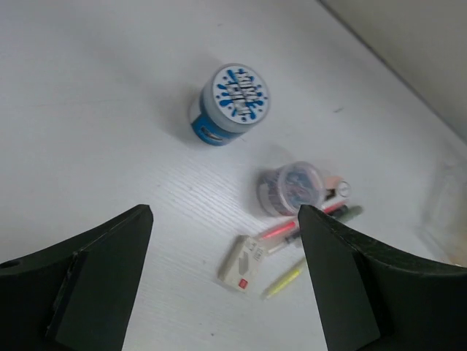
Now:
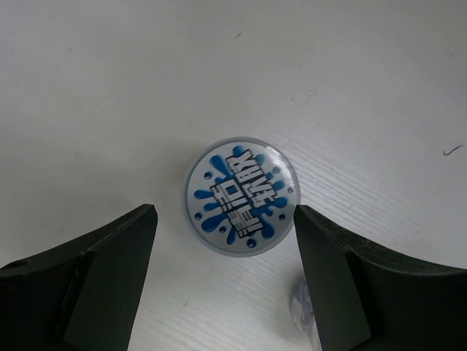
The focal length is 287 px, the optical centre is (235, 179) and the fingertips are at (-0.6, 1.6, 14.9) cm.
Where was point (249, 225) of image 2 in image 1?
[243, 110]
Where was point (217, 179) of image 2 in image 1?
[229, 81]
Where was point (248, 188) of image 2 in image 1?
[244, 91]
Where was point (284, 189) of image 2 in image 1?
[262, 97]
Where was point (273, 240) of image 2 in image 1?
[255, 122]
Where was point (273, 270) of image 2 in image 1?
[241, 171]
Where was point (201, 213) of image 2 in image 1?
[219, 96]
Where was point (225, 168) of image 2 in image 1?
[234, 77]
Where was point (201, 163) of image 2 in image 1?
[221, 71]
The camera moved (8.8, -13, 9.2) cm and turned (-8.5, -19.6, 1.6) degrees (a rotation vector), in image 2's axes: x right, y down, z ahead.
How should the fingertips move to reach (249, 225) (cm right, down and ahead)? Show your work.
Match in image 1: (243, 110)
Lens distortion: small
With the camera's turn undone = (243, 110) rotated by (8.5, 19.6, -1.6) degrees = (347, 54)
Disparity in y = 54 - 225 = -171 px
Pixels from centre = 54 - 179 = -125 px
Depth = (focal length · move down - pixels from centre · move ahead) / disparity = (287 · (-13) - (-125) · 9.2) / (-171) = (-3731 - (-1150)) / (-171) = -2581 / (-171) = 15.1 cm
Right of the camera = (x - centre x) · depth / focal length = (249 - 235) · 15.1 / 287 = 0.7 cm
Down from the camera = (y - centre y) · depth / focal length = (225 - 179) · 15.1 / 287 = 2.4 cm
From the fingertips = (right, down, depth) - fingertips = (0.7, 2.4, 15.1) - (-0.6, 1.6, 14.9) = (1.3, 0.8, 0.2) cm
Between the fingers? yes
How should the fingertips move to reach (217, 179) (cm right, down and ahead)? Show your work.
Match in image 1: (229, 81)
Lens distortion: small
With the camera's turn undone = (229, 81) rotated by (8.5, 19.6, -1.6) degrees = (330, 22)
Disparity in y = 22 - 179 = -157 px
Pixels from centre = 22 - 179 = -157 px
Depth = (focal length · move down - pixels from centre · move ahead) / disparity = (287 · (-13) - (-157) · 9.2) / (-157) = (-3731 - (-1444.4)) / (-157) = -2286.6 / (-157) = 14.6 cm
Right of the camera = (x - centre x) · depth / focal length = (217 - 235) · 14.6 / 287 = -0.9 cm
Down from the camera = (y - centre y) · depth / focal length = (179 - 179) · 14.6 / 287 = 0.0 cm
From the fingertips = (right, down, depth) - fingertips = (-0.9, 0.0, 14.6) - (-0.6, 1.6, 14.9) = (-0.3, -1.6, -0.3) cm
Between the fingers? maybe
